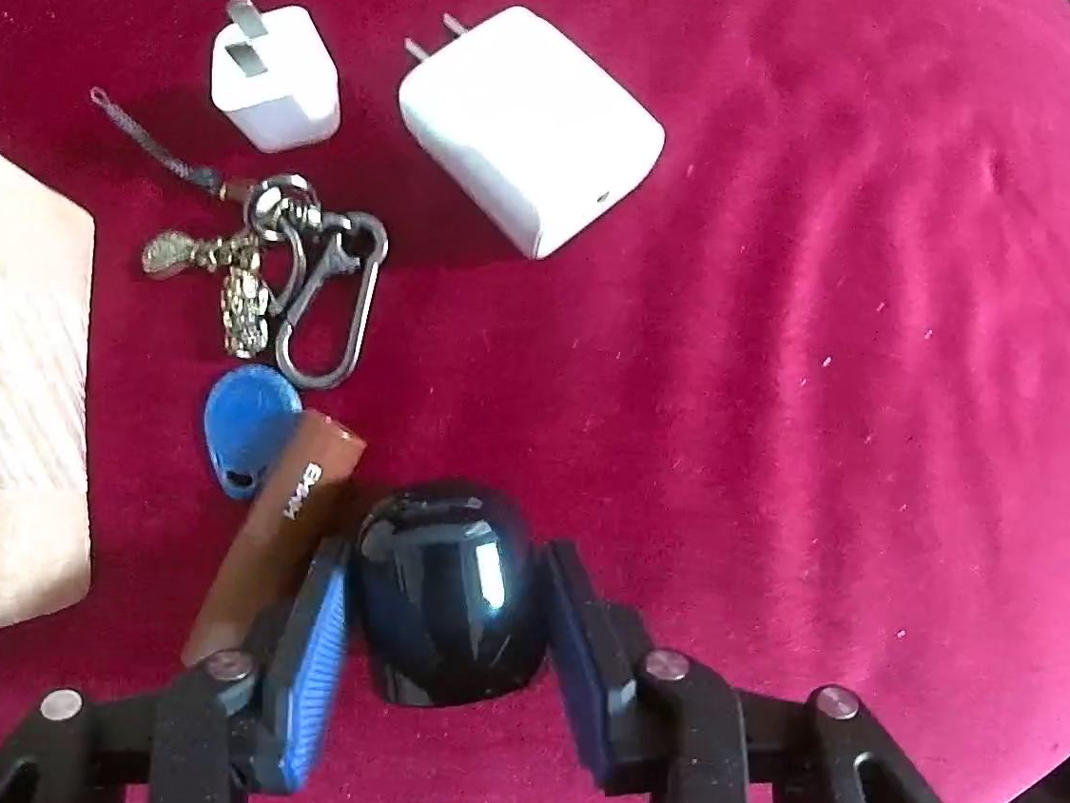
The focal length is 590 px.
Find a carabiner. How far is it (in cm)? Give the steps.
Pixel: (336, 260)
Opposite edges: (306, 389), (353, 212)
Size in pixels = sqrt((353 - 306)^2 + (389 - 212)^2) = 183 px
True size ≈ 4.5 cm
Distance = focal length * true size / size in pixels = 590 * 4.5 / 183 = 14.5 cm
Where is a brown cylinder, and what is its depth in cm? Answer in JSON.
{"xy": [294, 509], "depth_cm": 12.6}
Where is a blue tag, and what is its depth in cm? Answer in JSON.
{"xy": [251, 406], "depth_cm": 13.9}
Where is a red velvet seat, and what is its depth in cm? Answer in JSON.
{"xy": [853, 401], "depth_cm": 13.4}
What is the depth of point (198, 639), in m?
0.12
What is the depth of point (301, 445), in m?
0.13
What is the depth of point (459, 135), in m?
0.12
